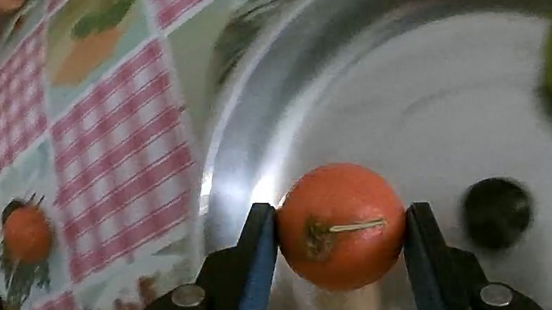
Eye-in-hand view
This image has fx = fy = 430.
0.02 meters of clearance, enough for the orange fruit at 339,222?
=> nope
The orange fruit at 339,222 is how far from the camera? Report lengths in meters. Digits only.
=> 0.106
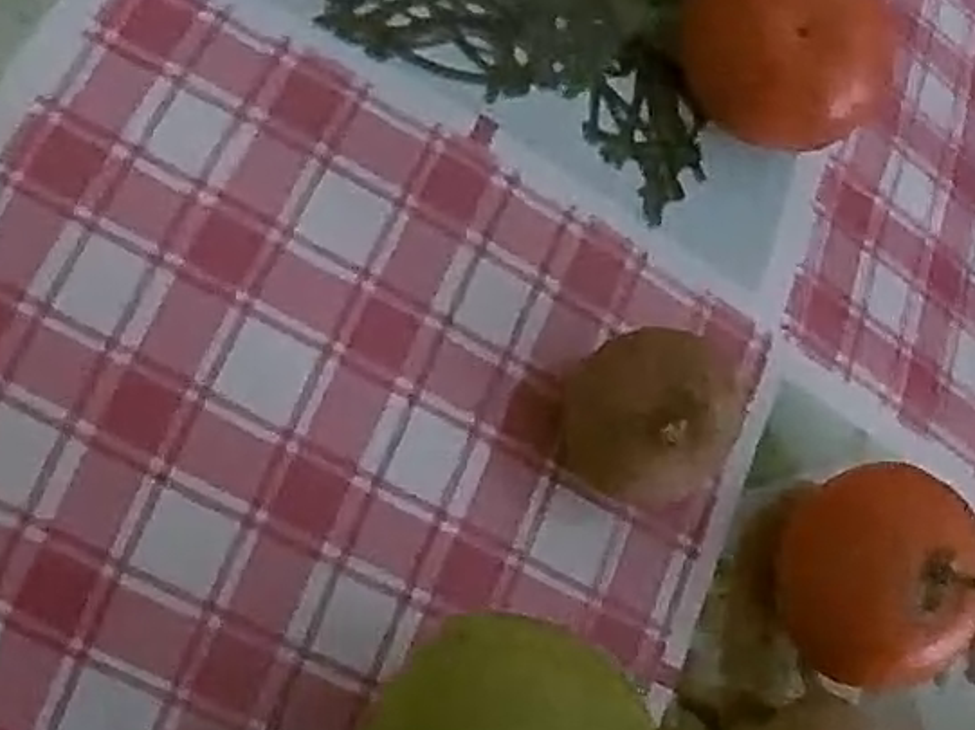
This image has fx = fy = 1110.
0.049 meters of clearance, enough for the kiwi at 651,411?
=> yep
The kiwi at 651,411 is how far from the camera? Report lengths in meters. Digits only.
=> 0.150
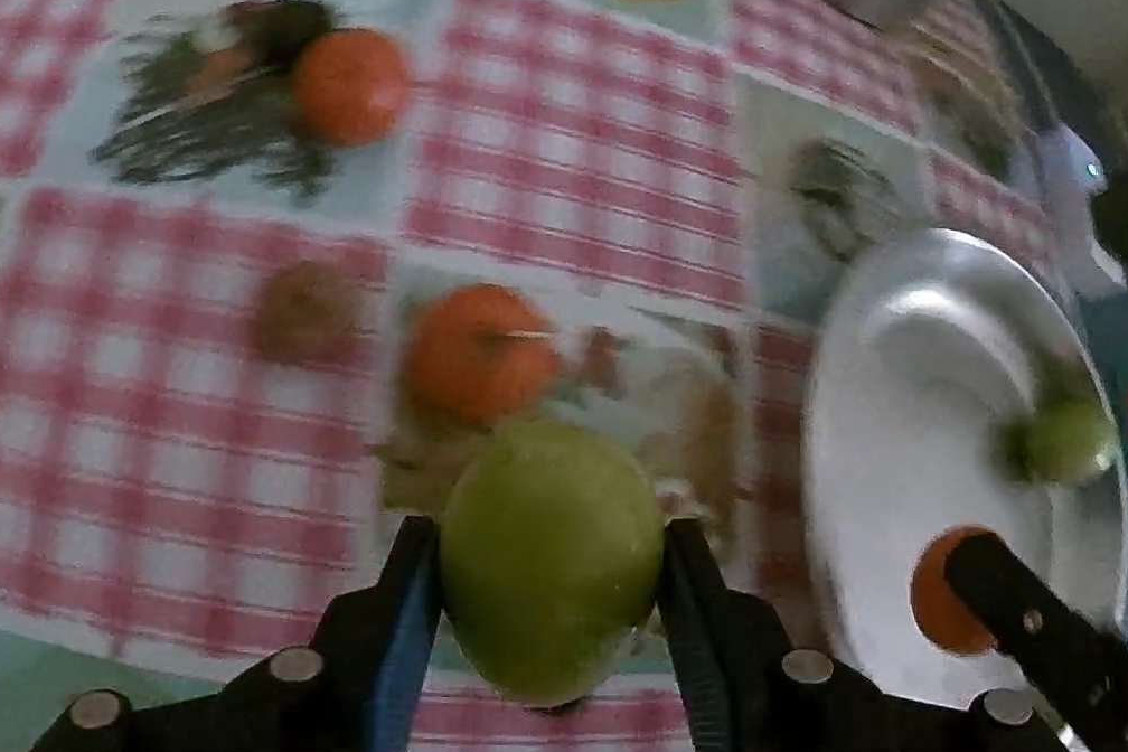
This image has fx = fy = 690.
0.07 meters of clearance, enough for the green apple at 552,517?
=> yep
The metal bowl is how far from the camera? Report lengths in meters. Digits only.
=> 0.267
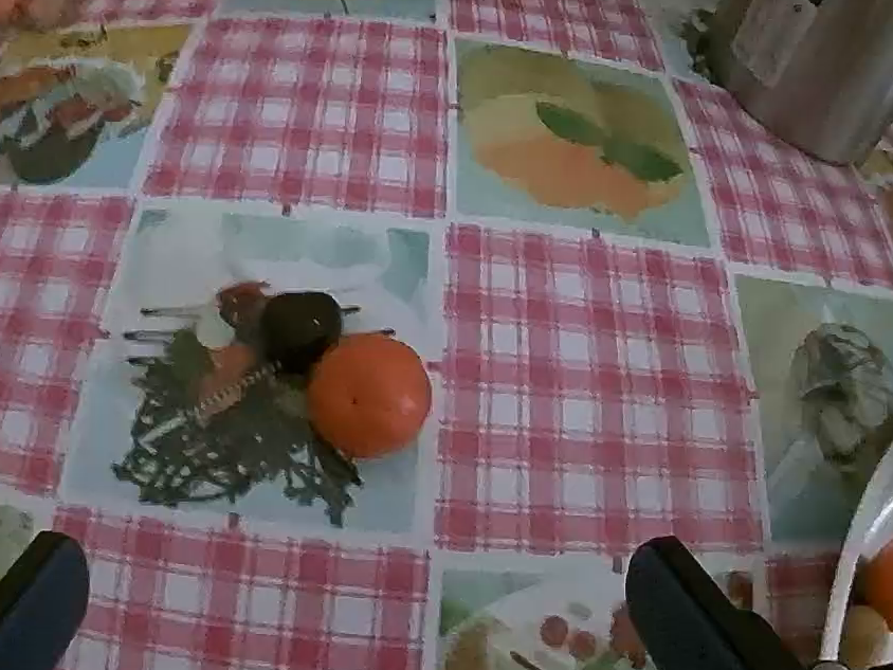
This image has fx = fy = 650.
The orange fruit at 367,396 is how far from the camera? Report lengths in meters. Digits only.
=> 0.185
